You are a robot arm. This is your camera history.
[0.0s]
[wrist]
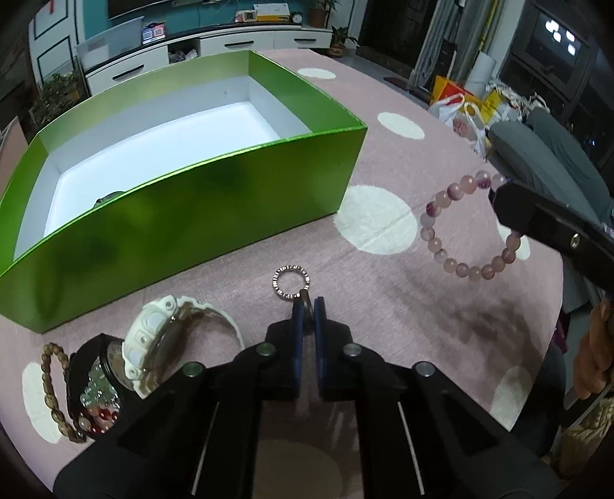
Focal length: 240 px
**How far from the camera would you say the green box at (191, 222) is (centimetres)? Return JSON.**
{"value_cm": 10.4}

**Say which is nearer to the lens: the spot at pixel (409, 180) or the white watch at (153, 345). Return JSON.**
{"value": "white watch at (153, 345)"}

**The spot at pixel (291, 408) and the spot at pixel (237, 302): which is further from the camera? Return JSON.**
{"value": "spot at pixel (237, 302)"}

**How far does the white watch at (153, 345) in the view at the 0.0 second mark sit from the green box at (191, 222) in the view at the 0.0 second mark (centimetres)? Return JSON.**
{"value_cm": 6.0}

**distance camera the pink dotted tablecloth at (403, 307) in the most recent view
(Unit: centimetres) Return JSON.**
{"value_cm": 14.1}

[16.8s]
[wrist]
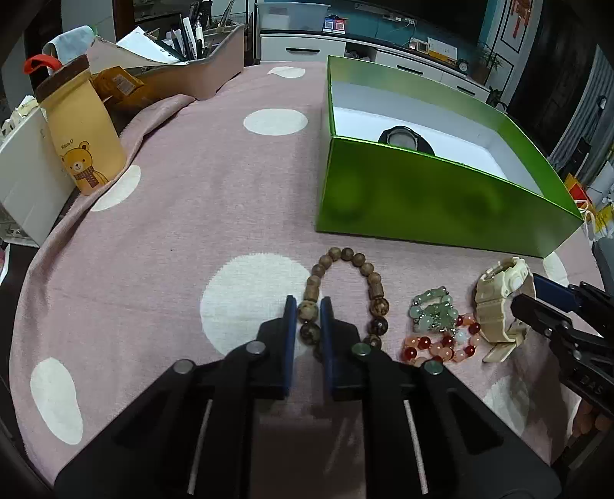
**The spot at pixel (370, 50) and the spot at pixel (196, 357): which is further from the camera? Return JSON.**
{"value": "spot at pixel (370, 50)"}

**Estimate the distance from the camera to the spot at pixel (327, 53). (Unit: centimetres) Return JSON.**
{"value_cm": 127.8}

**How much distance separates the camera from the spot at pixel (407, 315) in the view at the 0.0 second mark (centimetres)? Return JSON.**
{"value_cm": 13.8}

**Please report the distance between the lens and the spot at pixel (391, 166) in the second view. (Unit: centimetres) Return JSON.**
{"value_cm": 10.7}

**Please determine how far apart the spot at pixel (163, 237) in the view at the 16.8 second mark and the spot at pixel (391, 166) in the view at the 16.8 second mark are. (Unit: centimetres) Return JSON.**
{"value_cm": 15.3}

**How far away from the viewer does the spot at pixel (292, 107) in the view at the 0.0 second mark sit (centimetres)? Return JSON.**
{"value_cm": 16.9}

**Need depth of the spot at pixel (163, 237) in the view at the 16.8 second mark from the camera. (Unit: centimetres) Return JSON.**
{"value_cm": 14.7}

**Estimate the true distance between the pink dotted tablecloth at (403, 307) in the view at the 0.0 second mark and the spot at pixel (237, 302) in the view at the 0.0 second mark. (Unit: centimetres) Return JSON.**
{"value_cm": 10.4}

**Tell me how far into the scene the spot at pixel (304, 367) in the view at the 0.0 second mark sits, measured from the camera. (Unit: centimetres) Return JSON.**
{"value_cm": 11.6}

